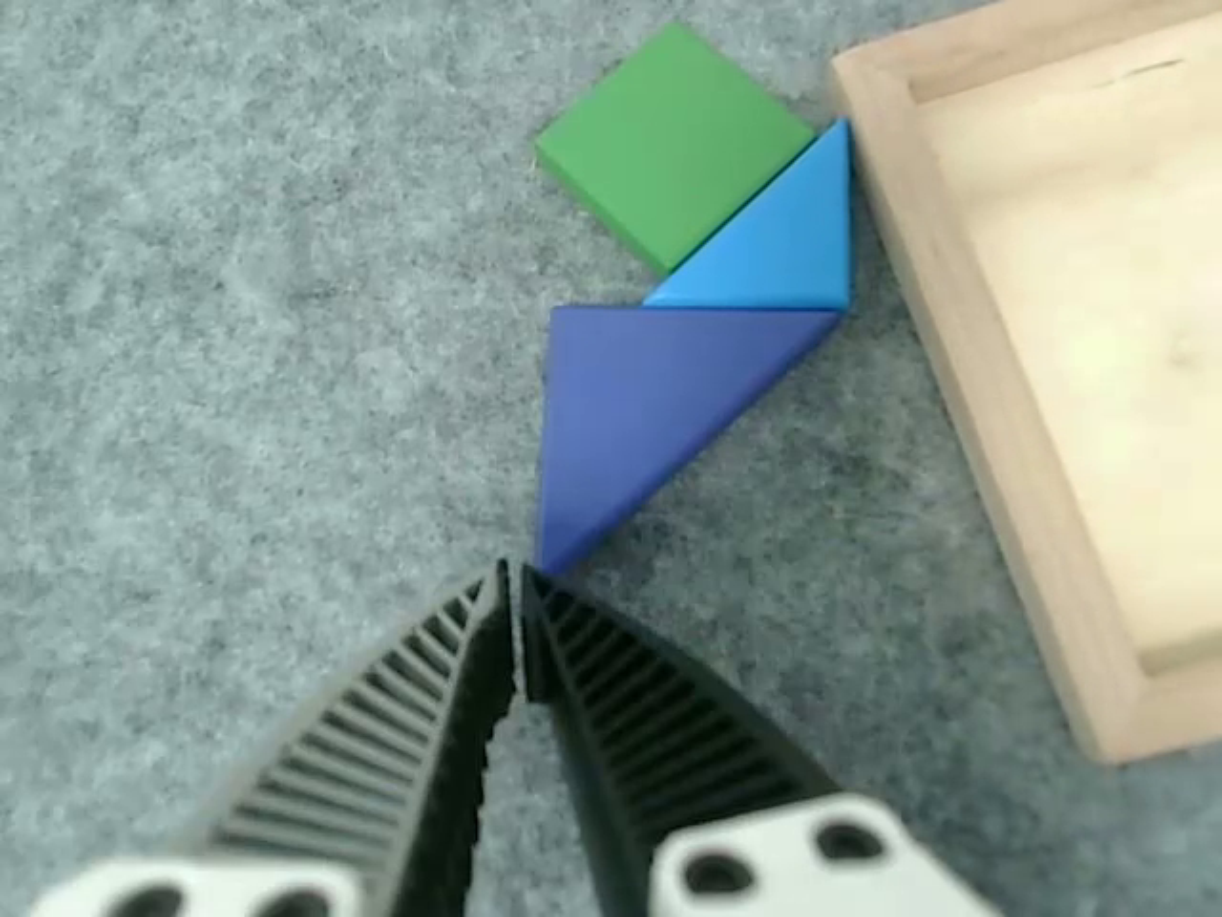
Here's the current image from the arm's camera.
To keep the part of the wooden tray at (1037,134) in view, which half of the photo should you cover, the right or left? left
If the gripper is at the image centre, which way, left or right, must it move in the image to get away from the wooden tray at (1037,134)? left
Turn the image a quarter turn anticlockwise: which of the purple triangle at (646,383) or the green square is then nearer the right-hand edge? the purple triangle
